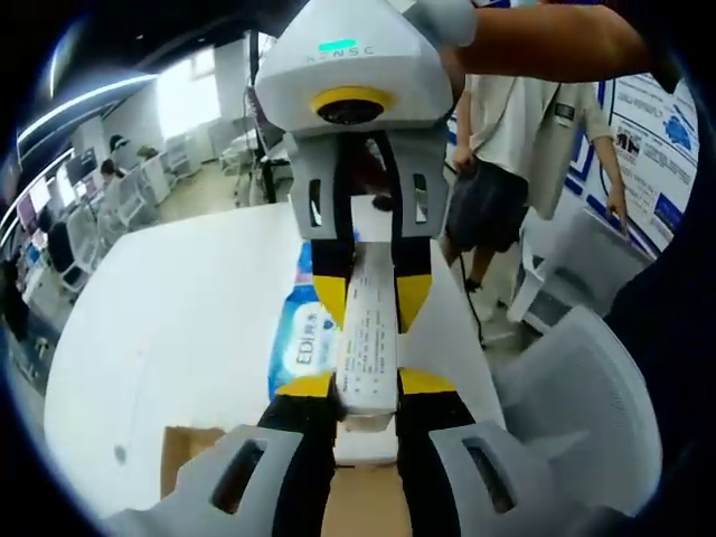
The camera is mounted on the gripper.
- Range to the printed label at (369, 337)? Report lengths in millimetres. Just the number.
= 118
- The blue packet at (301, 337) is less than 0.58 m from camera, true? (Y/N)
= Y.
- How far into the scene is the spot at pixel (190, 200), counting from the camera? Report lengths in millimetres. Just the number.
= 2496
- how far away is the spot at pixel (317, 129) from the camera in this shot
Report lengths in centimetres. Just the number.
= 9.8
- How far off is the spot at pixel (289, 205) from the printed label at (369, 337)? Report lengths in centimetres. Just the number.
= 57.8
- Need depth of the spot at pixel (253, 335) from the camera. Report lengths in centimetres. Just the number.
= 32.3
